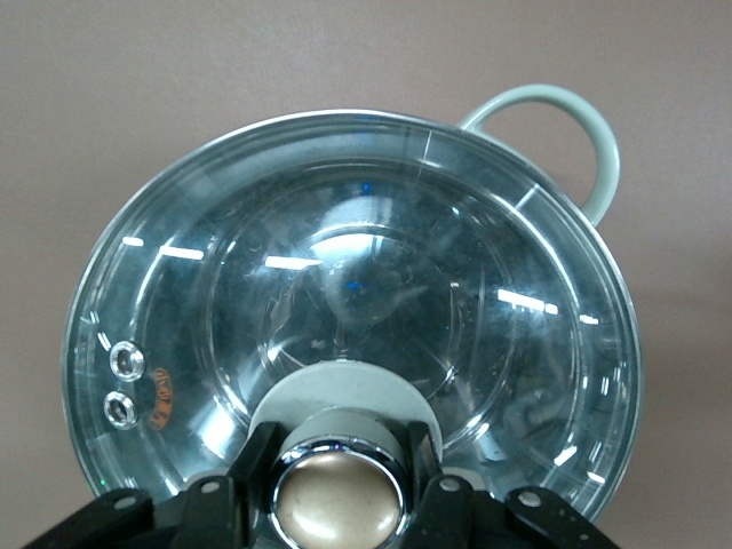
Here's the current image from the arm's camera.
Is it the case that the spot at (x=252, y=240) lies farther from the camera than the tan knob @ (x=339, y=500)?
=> yep
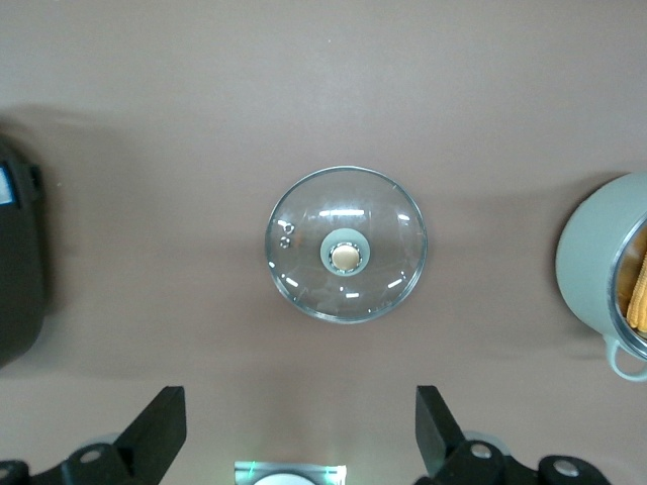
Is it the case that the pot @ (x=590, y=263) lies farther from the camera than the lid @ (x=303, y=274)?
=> nope
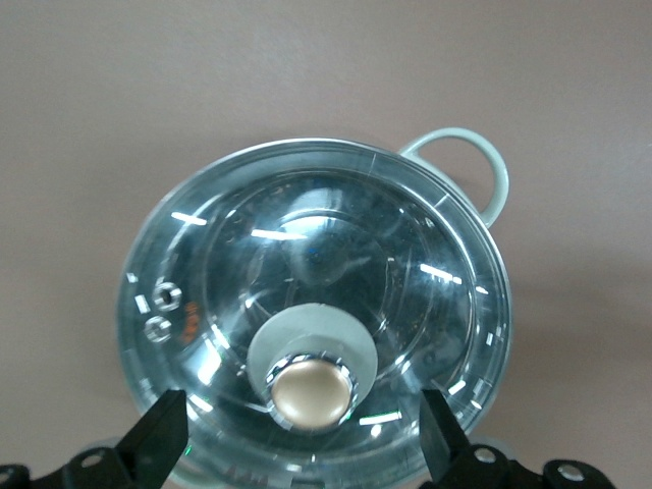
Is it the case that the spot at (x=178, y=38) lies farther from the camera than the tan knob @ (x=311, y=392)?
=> yep
